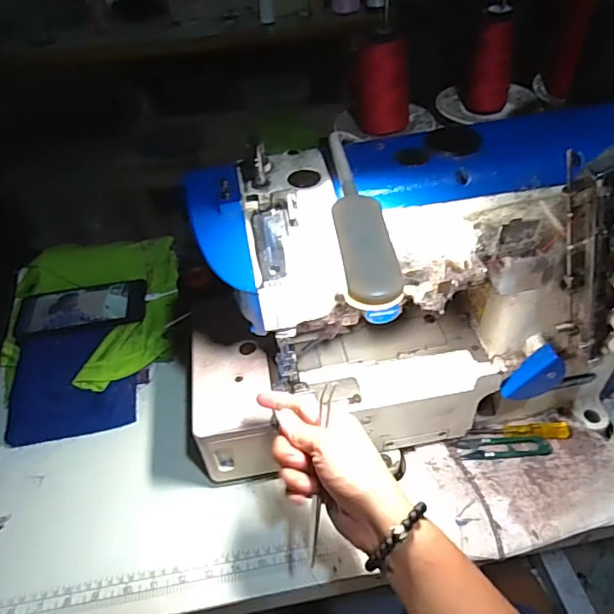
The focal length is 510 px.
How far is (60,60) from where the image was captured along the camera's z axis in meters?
1.778

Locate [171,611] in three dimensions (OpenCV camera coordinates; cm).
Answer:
(-12.1, 27.4, 46.0)

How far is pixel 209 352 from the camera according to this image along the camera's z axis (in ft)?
1.764

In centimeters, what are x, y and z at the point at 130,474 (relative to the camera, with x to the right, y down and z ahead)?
(-19.2, 18.2, 55.6)

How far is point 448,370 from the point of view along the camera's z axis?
50.1cm

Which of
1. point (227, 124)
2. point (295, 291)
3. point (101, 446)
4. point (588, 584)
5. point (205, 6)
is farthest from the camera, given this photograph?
point (227, 124)

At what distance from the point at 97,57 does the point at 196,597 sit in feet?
6.122

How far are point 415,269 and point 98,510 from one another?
41.1 centimetres

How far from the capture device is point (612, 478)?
51.6 centimetres

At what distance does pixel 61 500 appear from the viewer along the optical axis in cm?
54.0

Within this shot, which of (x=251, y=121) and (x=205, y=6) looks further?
(x=251, y=121)

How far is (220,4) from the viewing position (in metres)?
1.673

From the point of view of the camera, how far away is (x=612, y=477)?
518 millimetres

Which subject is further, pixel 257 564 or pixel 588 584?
pixel 588 584

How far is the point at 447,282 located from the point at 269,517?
1.009 ft

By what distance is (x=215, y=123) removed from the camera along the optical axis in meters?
2.014

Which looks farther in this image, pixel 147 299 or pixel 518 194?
pixel 147 299

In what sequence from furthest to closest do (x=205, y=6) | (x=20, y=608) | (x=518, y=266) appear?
(x=205, y=6)
(x=20, y=608)
(x=518, y=266)

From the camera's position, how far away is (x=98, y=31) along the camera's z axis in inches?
67.71

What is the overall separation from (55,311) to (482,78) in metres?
0.620

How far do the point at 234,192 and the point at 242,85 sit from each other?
5.918 feet

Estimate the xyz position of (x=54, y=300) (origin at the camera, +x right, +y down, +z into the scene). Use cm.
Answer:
(-34.3, -0.9, 69.6)

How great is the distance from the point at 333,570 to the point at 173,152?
1.840m
